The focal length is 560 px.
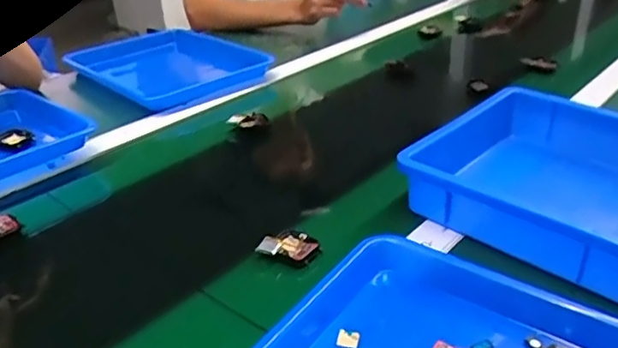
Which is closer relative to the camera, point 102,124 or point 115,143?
point 115,143

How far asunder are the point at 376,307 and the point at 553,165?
34.0cm

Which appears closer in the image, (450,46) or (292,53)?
(292,53)

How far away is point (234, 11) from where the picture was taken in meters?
1.119

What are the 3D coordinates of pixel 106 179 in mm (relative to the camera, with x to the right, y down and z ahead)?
(-262, 7, 730)

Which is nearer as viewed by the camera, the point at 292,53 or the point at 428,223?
the point at 428,223

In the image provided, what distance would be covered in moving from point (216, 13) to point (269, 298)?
30.24 inches

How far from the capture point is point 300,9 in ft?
3.439

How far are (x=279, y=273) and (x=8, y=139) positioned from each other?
40.3cm

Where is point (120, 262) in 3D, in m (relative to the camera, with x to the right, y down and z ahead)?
(-0.322, 0.151, 0.964)

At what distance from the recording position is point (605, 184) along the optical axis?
631 mm

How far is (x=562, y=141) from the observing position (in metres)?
0.648

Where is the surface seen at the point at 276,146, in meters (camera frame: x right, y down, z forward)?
(-0.080, -0.069, 1.398)

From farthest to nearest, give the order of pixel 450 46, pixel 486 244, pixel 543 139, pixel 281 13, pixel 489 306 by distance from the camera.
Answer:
1. pixel 450 46
2. pixel 281 13
3. pixel 543 139
4. pixel 486 244
5. pixel 489 306

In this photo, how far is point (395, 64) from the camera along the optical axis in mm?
929

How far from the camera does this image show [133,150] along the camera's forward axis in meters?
0.751

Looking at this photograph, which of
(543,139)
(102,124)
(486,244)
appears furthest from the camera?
(102,124)

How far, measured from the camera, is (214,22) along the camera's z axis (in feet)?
3.760

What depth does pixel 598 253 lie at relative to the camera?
1.404 ft

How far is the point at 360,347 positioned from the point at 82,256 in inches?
27.16

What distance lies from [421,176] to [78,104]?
67.1 centimetres

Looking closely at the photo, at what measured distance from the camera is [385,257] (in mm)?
481

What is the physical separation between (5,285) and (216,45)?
50.4 cm
